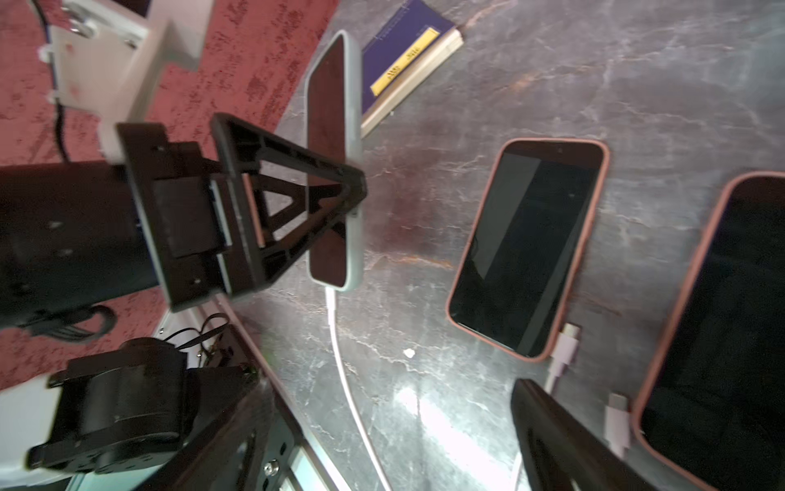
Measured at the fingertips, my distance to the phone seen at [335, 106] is 165 millimeters.
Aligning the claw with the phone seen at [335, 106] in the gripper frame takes 36 millimeters left and 81 millimeters up.
